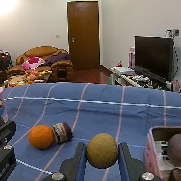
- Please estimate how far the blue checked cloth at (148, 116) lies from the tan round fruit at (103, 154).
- 20.1 cm
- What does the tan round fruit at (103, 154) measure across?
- 2.4 cm
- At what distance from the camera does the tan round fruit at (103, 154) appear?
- 10.7 cm
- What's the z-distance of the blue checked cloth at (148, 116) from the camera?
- 28.5 cm
